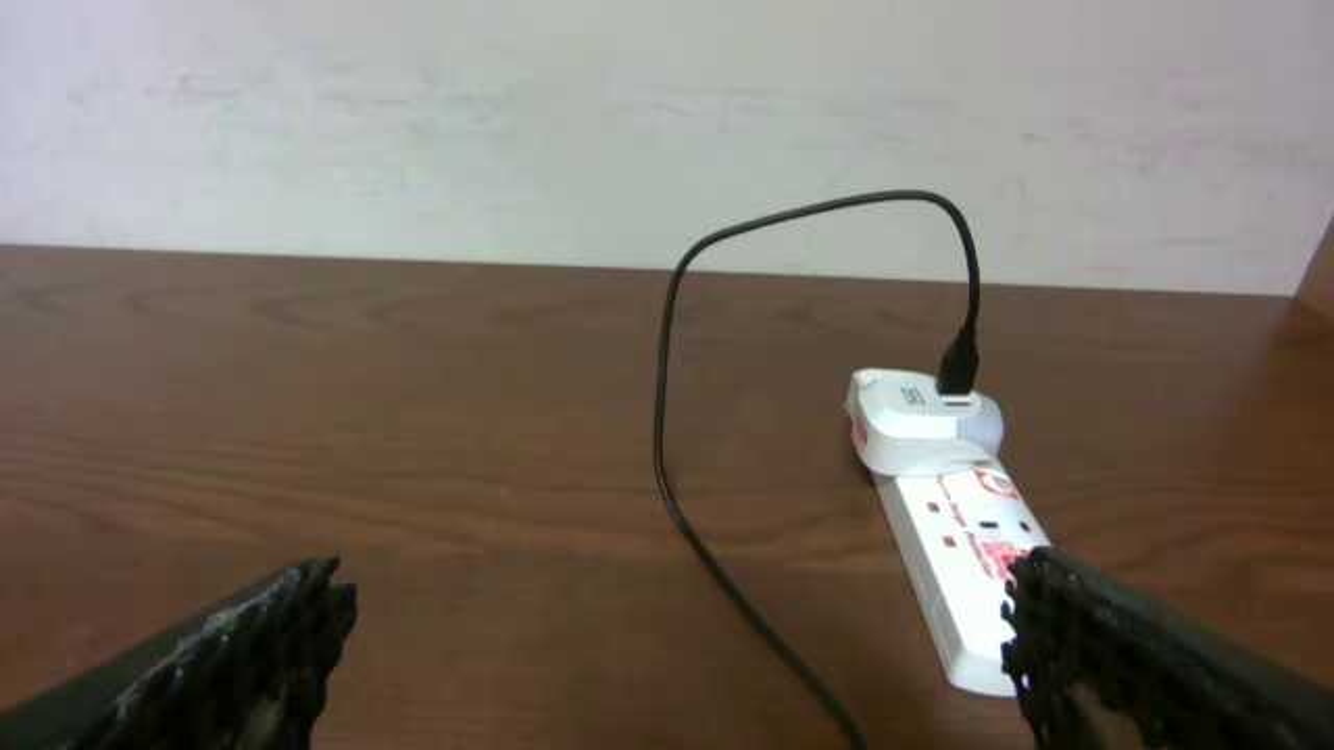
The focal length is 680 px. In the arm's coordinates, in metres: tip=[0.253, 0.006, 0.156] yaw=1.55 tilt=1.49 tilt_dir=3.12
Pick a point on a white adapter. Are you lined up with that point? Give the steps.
White adapter: pixel (928, 436)
Going straight down, the gripper lands: below the picture
Error right in the picture ≈ 0.128 m
Error up in the picture ≈ 0.206 m
Picture right, in the arm's axes = (cos(yaw), sin(yaw)) = (cos(1.55), sin(1.55)) = (0.021, 1.000)
Picture up, in the arm's axes = (-sin(yaw), cos(yaw)) = (-1.000, 0.021)
Move = error right * picture right + error up * picture up = 0.128 * (0.021, 1.000) + 0.206 * (-1.000, 0.021) = (-0.203, 0.132) m
New position = tip + move = (0.253, 0.006) + (-0.203, 0.132) = (0.050, 0.138) m
Distance to move = sqrt((-0.203)^2 + 0.132^2) = 0.242 m
Lined up (within 0.02 m)? 0.242 >= 0.02, so no
